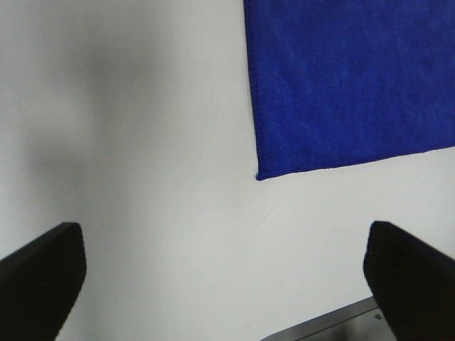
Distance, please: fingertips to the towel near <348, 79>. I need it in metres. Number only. 0.195
